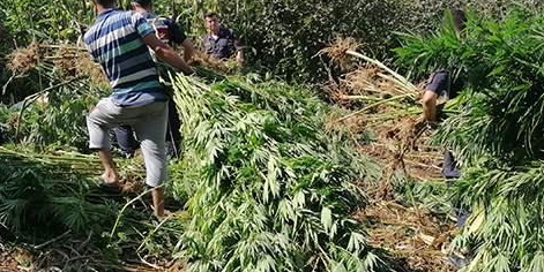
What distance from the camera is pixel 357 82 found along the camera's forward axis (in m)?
4.50

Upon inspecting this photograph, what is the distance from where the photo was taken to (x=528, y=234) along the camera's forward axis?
3077mm

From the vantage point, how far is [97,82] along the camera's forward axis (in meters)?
5.17

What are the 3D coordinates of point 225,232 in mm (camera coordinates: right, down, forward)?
(-233, 488, 3220)

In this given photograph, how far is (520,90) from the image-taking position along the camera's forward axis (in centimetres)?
258

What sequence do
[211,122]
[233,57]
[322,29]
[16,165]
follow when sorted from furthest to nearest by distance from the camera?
[322,29] > [233,57] > [16,165] > [211,122]

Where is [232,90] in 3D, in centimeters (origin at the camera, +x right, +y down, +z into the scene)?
(-26, -30, 432)

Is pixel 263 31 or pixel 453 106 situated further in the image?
pixel 263 31

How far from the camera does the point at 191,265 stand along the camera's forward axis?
3577 millimetres

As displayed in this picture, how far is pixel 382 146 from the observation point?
4278mm

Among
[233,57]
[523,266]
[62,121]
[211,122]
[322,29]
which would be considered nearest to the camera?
[523,266]

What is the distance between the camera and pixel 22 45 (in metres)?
8.03

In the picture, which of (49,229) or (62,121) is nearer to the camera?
(49,229)

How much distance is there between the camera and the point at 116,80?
444 cm

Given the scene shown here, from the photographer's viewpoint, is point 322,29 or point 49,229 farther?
point 322,29

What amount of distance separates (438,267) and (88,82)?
3236 millimetres

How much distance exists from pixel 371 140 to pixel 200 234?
1.71 meters

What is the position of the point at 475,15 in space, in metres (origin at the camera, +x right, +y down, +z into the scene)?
(0.87, -0.52, 2.80)

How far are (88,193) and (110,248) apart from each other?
76cm

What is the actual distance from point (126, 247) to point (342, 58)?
2384 mm

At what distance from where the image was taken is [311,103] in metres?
4.69

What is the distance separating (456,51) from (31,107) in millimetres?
5134

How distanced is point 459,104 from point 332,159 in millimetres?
775
